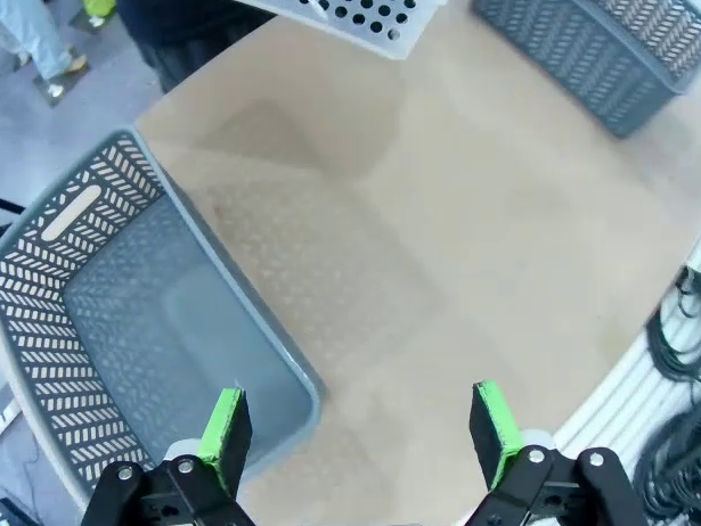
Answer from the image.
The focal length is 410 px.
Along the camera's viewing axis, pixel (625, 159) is 0.414 meters out.
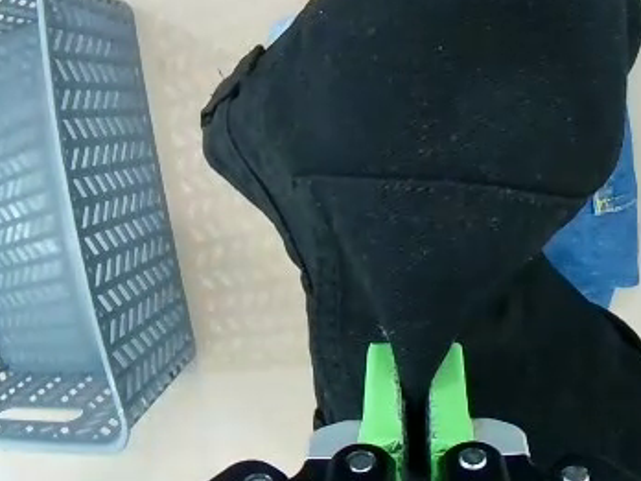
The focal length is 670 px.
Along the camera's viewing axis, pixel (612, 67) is 0.125 meters out.
